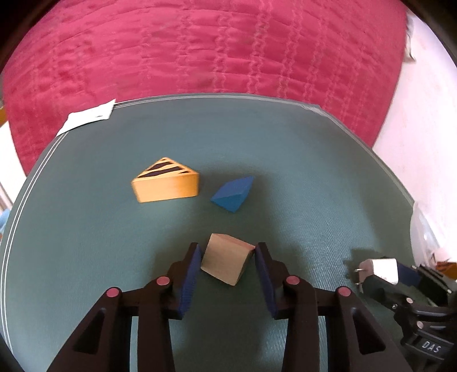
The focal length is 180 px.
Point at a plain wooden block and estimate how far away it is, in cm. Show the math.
Location: (227, 255)
Endpoints: (205, 250), (245, 266)
Span in the image = sqrt((245 - 205)**2 + (266 - 250)**2) = 43 px
Actual span ~ 3.0 cm
Depth = focal length * actual span / span in the image = 180 * 3.0 / 43 = 12.6 cm
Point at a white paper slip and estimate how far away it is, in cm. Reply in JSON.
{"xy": [100, 112], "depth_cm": 28.9}
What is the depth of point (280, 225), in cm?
16.4
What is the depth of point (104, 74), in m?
0.287
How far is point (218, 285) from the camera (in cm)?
12.1
